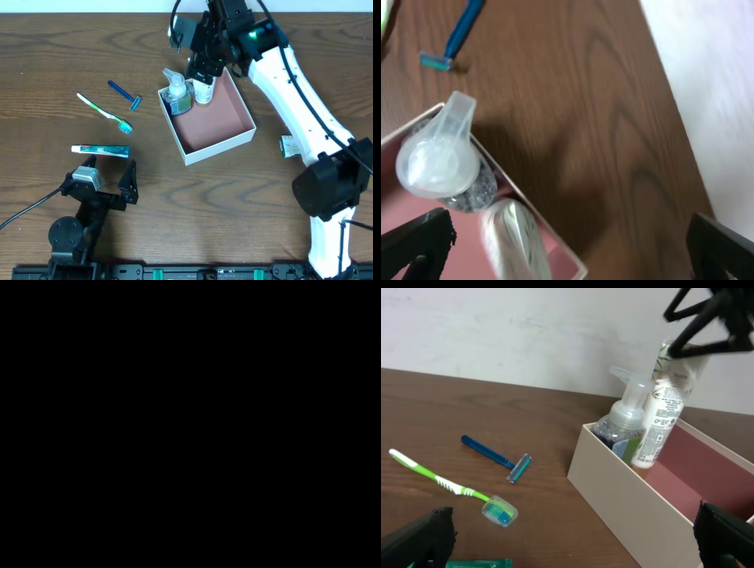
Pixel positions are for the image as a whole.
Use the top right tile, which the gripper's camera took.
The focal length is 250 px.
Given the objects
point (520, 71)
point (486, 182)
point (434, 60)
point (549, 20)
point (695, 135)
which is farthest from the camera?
point (695, 135)

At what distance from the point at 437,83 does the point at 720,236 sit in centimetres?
30.2

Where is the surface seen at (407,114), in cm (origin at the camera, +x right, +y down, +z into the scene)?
(-17.5, -2.8, 27.2)

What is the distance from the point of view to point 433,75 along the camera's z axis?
28.6cm

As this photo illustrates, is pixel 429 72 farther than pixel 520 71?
No

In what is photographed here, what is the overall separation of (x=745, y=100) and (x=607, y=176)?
0.185 m

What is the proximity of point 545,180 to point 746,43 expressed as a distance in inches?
10.70

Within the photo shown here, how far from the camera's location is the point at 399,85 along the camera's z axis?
27.4 cm

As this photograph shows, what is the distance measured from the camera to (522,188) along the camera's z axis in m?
0.302

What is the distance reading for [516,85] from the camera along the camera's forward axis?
12.44 inches

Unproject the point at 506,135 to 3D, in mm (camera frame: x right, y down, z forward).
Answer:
(-74, -5, 304)

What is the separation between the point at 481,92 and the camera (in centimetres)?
30.1

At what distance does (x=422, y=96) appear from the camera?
11.03 inches

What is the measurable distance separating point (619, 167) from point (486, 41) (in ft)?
0.781

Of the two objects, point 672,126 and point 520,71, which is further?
point 672,126

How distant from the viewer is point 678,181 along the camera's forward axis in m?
0.375

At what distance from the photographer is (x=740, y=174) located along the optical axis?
320 millimetres
